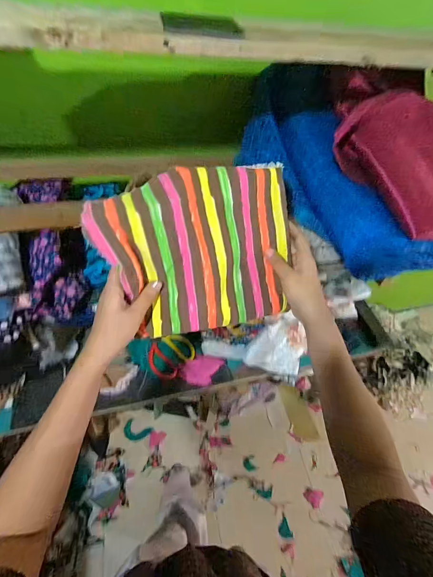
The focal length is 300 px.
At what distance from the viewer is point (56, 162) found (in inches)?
31.07

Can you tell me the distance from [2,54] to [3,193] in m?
0.313

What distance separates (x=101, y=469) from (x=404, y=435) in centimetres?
129.7

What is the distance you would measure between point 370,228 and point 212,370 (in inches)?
20.40

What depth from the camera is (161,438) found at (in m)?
1.213

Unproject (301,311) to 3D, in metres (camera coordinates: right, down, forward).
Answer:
(0.110, 0.029, 0.384)

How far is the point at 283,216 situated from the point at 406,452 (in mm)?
1440

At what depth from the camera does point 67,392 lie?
0.326m

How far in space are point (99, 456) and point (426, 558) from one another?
3.884ft

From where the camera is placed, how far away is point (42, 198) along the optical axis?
53.3 centimetres

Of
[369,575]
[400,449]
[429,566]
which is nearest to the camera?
[429,566]

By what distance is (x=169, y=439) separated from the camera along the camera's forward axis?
1.216 metres

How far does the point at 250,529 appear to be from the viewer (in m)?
1.068

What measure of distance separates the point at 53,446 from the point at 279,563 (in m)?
1.110

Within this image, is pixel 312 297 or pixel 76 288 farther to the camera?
pixel 76 288

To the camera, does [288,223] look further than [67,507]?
No

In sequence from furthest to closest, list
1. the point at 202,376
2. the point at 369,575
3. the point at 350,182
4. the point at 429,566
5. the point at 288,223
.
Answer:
the point at 202,376, the point at 350,182, the point at 288,223, the point at 369,575, the point at 429,566

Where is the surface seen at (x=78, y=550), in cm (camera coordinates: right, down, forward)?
(-46.3, 88.2, 99.3)

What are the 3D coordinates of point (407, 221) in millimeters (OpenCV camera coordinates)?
(286, -101, 444)

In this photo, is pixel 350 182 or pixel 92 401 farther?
pixel 350 182

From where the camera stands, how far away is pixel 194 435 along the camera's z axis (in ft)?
4.054

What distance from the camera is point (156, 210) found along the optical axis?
12.85 inches

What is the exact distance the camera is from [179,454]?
1.188 m
